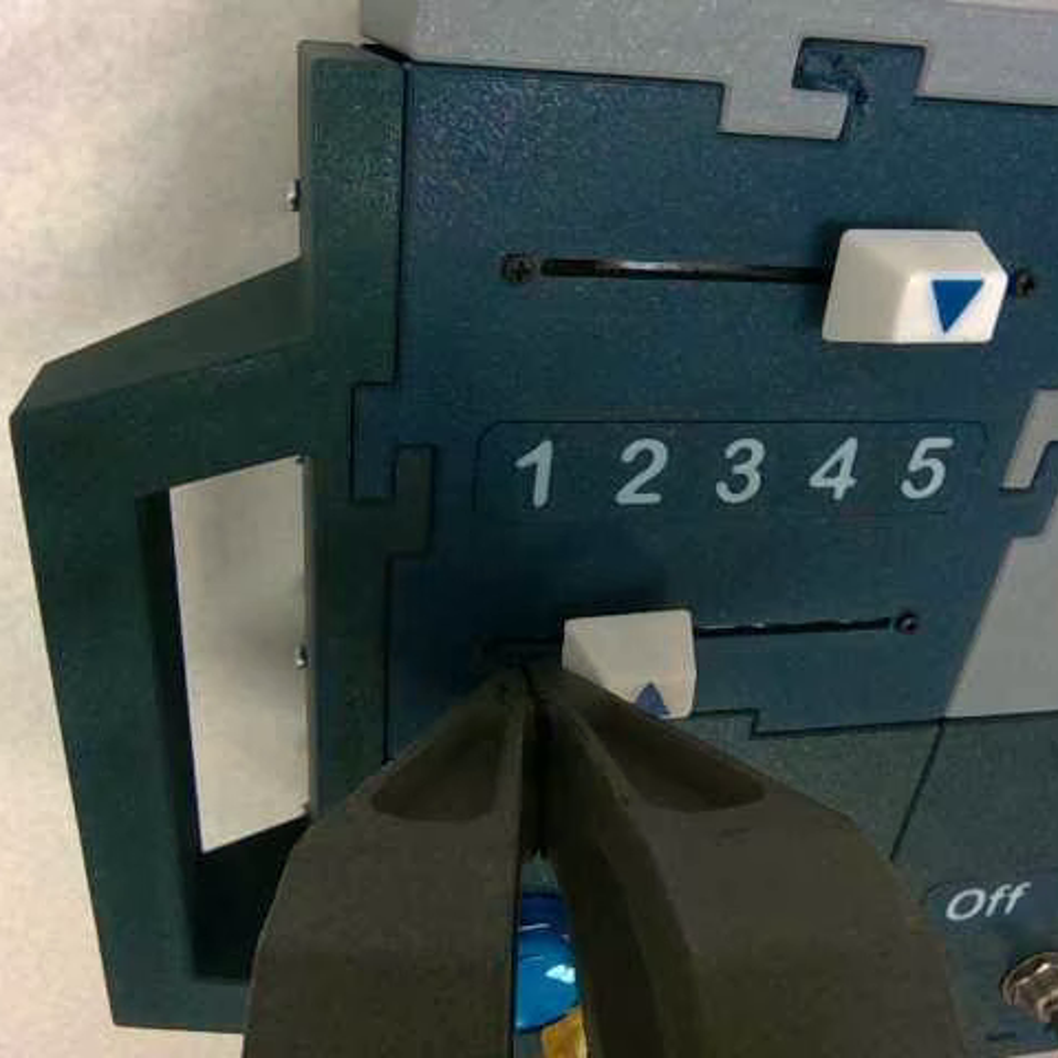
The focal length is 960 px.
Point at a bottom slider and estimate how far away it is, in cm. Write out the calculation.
Location: (629, 657)
Edges: (563, 664), (695, 664)
Apparent size = 695 − 563 = 132 px
Actual size ≈ 1.9 cm
Depth = focal length × actual size ÷ apparent size = 960 × 1.9 ÷ 132 = 13.8 cm
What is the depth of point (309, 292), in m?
0.11
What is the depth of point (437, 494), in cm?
12.9
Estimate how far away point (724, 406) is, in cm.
13.0
